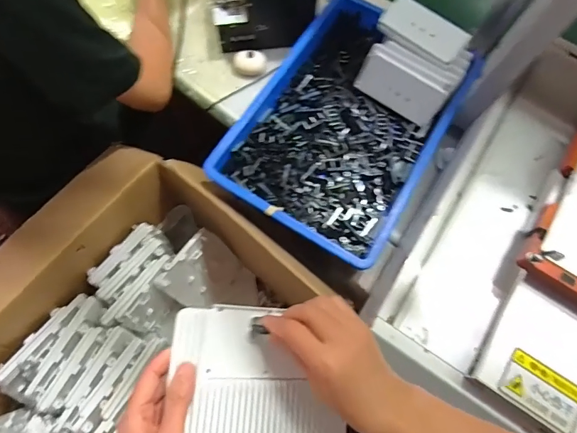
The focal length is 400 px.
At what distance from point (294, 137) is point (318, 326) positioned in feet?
1.293

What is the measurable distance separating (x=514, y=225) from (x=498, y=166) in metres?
0.080

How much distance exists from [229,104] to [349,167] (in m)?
0.247

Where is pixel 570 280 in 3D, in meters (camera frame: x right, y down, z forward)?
(0.308, 0.068, 0.454)

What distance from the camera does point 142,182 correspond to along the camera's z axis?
64.0 centimetres

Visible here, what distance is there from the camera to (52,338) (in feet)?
2.039

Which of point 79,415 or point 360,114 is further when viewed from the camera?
point 360,114

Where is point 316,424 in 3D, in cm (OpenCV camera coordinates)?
(2.7, 20.6, 41.8)

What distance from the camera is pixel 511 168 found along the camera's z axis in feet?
1.795

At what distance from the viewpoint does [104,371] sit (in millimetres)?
625

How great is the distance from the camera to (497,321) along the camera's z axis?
0.476 m

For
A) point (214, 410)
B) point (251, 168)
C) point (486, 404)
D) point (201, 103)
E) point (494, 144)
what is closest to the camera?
point (214, 410)

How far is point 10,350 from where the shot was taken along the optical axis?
608 millimetres

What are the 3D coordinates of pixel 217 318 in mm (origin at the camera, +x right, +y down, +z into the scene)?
(-68, 98, 393)

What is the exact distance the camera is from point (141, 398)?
346 millimetres

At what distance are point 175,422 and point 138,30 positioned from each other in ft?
2.008

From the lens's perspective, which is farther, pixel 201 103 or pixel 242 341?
pixel 201 103

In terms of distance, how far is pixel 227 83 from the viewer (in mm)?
743

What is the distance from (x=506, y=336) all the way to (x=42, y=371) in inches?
24.94

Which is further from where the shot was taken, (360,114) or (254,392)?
(360,114)

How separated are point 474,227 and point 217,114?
46.8cm

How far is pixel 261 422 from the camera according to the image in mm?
398

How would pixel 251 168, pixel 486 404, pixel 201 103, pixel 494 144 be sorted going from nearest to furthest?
pixel 486 404 < pixel 494 144 < pixel 251 168 < pixel 201 103
